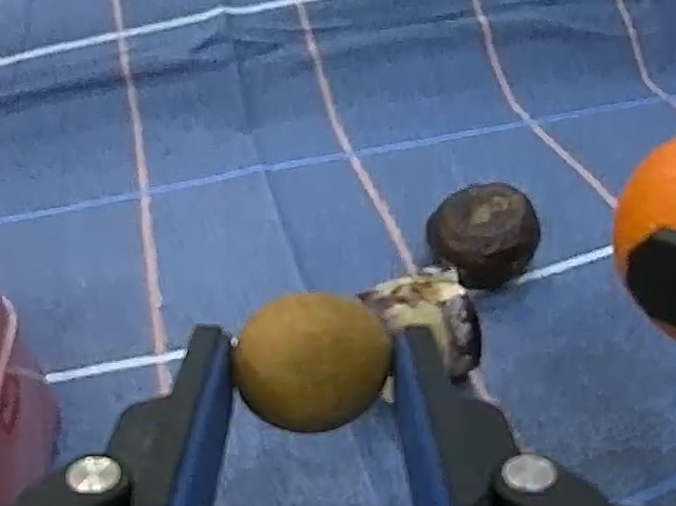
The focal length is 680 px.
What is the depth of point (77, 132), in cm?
29.8
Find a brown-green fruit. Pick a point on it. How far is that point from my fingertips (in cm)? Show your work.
Where the fingertips would meet: at (311, 353), depth ≈ 13.1 cm
Brown-green fruit: at (309, 361), depth ≈ 11.0 cm
Forward = object depth − fingertip depth = 11.0 − 13.1 = -2.1 cm
Right of the fingertips ≈ 0.0 cm
Down from the fingertips ≈ -0.4 cm
Straight-line distance = √(forward² + right² + down²) = √((-2.1)² + 0.0² + (-0.4)²) = 2.1 cm
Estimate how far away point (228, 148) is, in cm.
29.5
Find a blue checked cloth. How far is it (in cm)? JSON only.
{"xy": [167, 146], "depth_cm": 29.5}
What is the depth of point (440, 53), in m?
0.328
